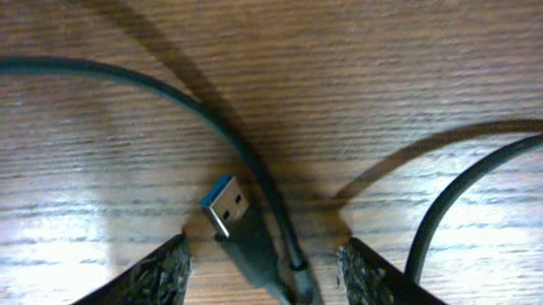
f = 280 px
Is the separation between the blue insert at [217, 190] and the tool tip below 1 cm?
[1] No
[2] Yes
1
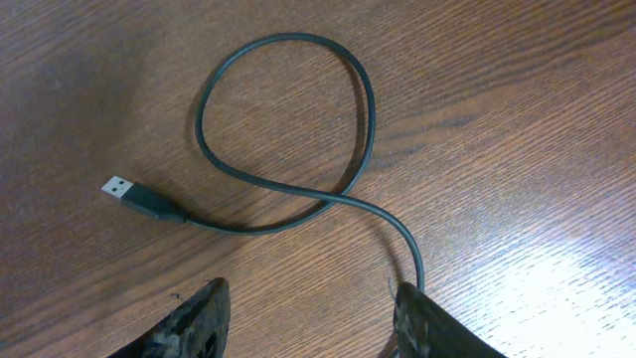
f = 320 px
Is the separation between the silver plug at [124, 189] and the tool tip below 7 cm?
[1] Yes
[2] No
2
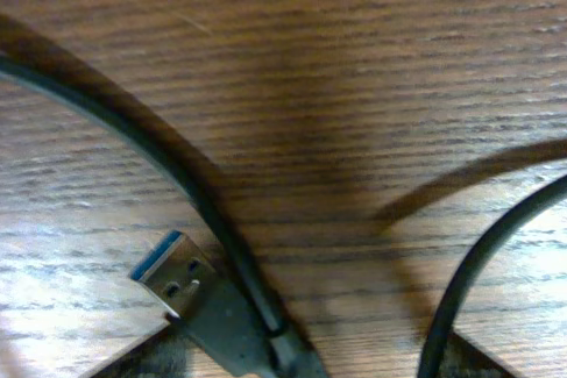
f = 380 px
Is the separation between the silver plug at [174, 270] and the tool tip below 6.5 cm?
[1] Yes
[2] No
1
